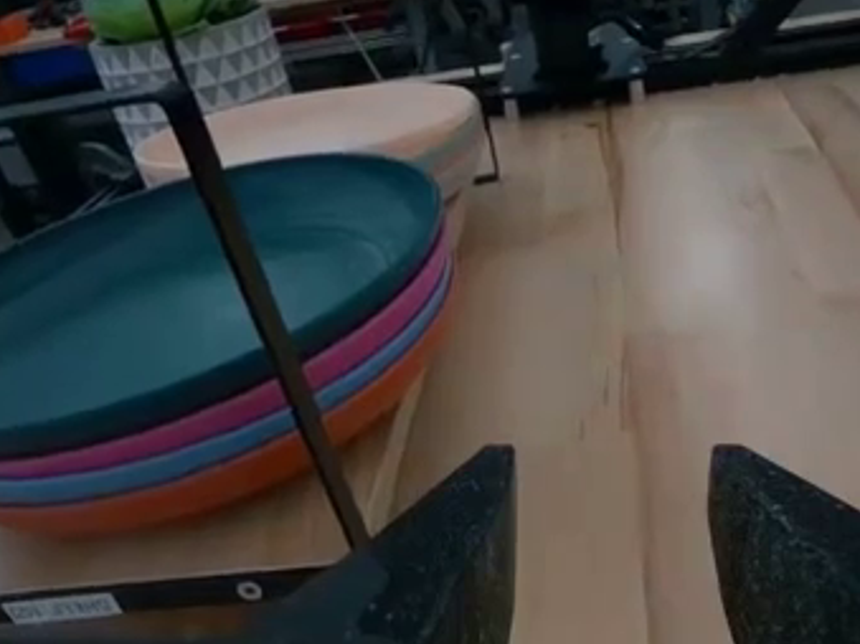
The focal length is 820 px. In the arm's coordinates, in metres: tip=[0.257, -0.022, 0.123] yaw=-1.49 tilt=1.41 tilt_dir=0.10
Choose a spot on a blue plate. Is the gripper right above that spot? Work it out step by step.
Blue plate: pixel (79, 341)
Where the gripper would land: below the picture
Offset right in the picture ≈ -0.213 m
Offset up in the picture ≈ 0.206 m
Picture right, in the arm's axes = (cos(yaw), sin(yaw)) = (cos(-1.49), sin(-1.49)) = (0.081, -0.997)
Picture up, in the arm's axes = (-sin(yaw), cos(yaw)) = (0.997, 0.081)
Move = offset right × picture right + offset up × picture up = -0.213 × (0.081, -0.997) + 0.206 × (0.997, 0.081) = (0.188, 0.229) m
Target = tip + move = (0.257, -0.022) + (0.188, 0.229) = (0.445, 0.207) m
Length of the move = √(0.188² + 0.229²) = 0.296 m
Lined up (within 0.02 m)? 0.296 ≥ 0.02, so no
